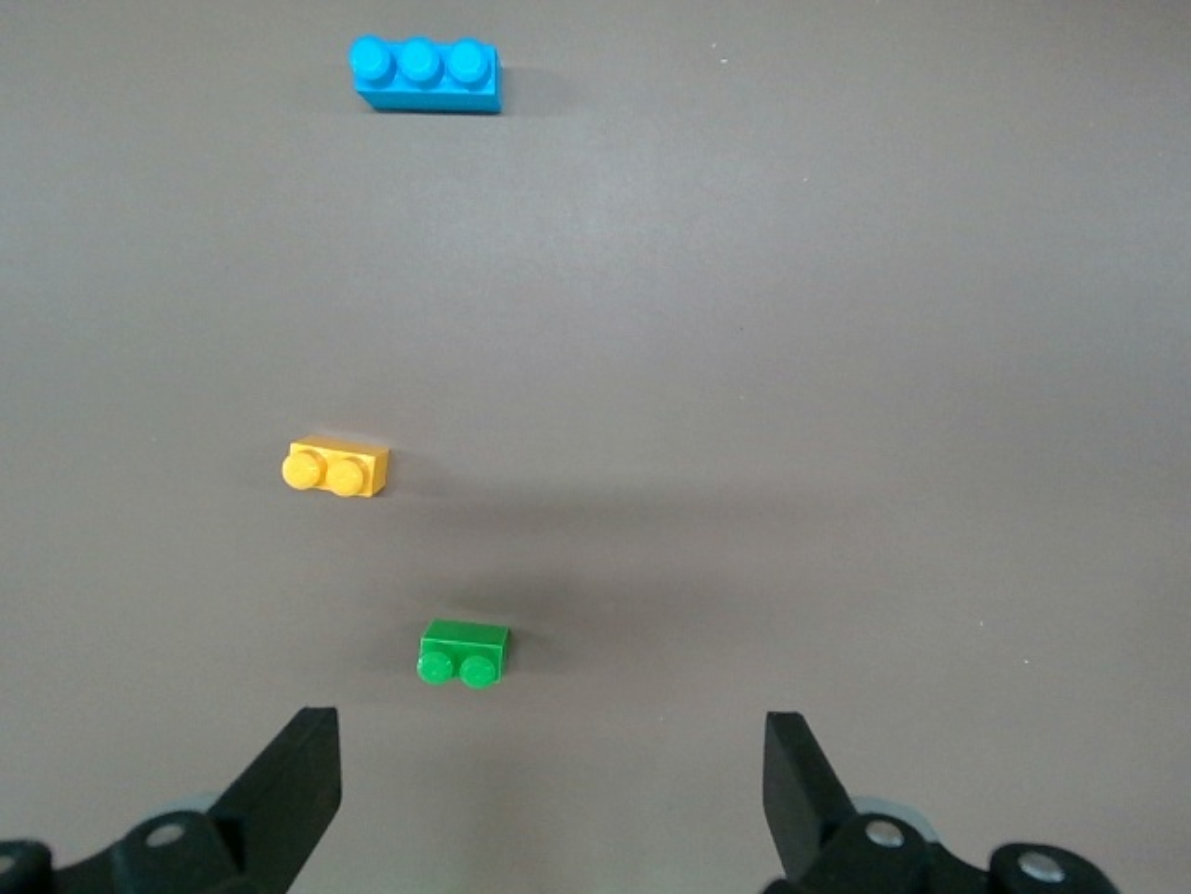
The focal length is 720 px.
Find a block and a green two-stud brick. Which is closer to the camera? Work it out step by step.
Block: pixel (412, 75), depth ≈ 46.6 cm
Green two-stud brick: pixel (466, 650), depth ≈ 54.3 cm
Comparison: 46.6 < 54.3
Closer: block
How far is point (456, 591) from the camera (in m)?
0.580
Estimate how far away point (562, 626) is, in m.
0.586
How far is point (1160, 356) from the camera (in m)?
0.558
